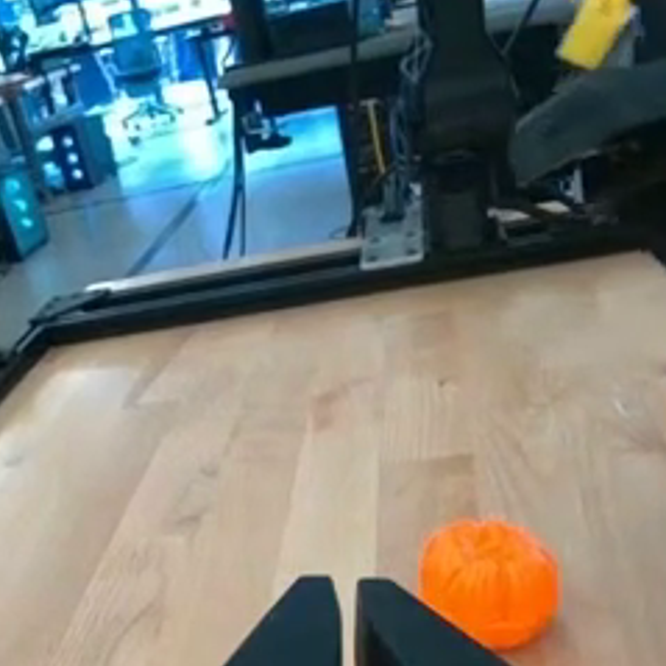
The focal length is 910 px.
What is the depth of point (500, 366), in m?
0.563
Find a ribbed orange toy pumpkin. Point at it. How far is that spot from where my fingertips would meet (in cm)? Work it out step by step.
Where the fingertips would meet: pixel (353, 626), depth ≈ 11.0 cm
Ribbed orange toy pumpkin: pixel (489, 575), depth ≈ 32.7 cm
Ahead = object depth - fingertip depth = 32.7 - 11.0 = 21.7 cm
Right of the fingertips ≈ 6.9 cm
Down from the fingertips ≈ 2.0 cm
Total distance = √(ahead² + right² + down²) = √(21.7² + 6.9² + 2.0²) = 22.9 cm
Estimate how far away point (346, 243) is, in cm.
81.5
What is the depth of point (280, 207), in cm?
339.6
